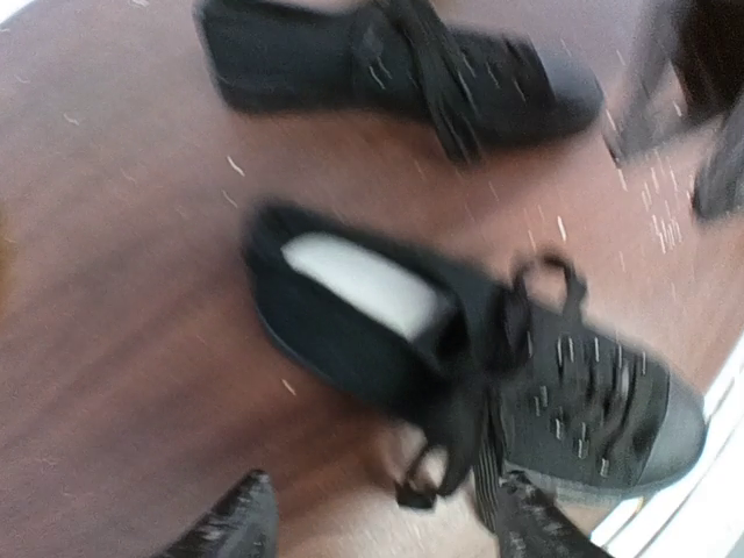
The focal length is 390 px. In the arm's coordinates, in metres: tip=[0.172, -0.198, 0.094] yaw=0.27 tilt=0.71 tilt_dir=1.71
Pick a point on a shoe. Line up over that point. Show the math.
Shoe: at (486, 90)
Where the gripper would land: (365, 451)
Offset right in the picture ~ 0.059 m
Offset up in the picture ~ 0.182 m
Picture right, in the arm's axes = (cos(yaw), sin(yaw)) = (cos(0.27), sin(0.27)) = (0.964, 0.267)
Picture up, in the arm's axes = (-sin(yaw), cos(yaw)) = (-0.267, 0.964)
Move = offset right * picture right + offset up * picture up = 0.059 * (0.964, 0.267) + 0.182 * (-0.267, 0.964) = (0.008, 0.191) m
Target = tip + move = (0.172, -0.198) + (0.008, 0.191) = (0.180, -0.007) m
Length of the move = sqrt(0.008**2 + 0.191**2) = 0.191 m
Already lined up (within 0.02 m)? 0.191 >= 0.02, so no
